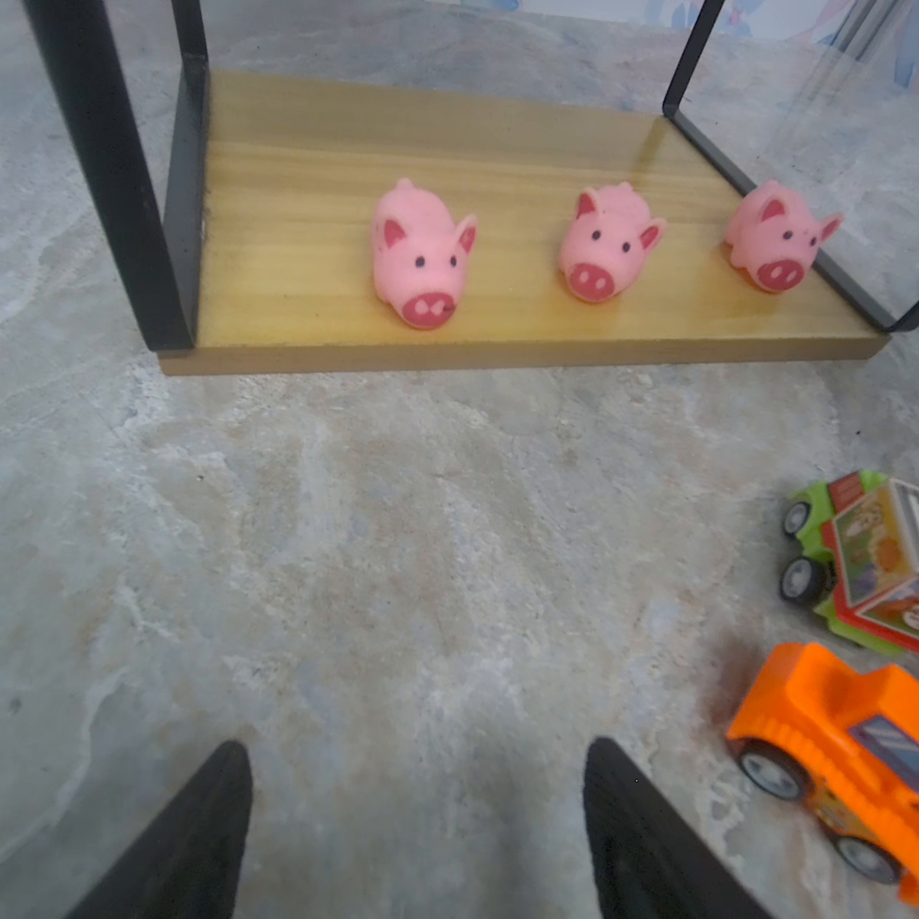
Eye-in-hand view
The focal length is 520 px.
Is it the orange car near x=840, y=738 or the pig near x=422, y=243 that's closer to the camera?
orange car
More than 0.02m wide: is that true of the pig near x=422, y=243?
yep
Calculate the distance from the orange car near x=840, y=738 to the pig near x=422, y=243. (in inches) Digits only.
6.1
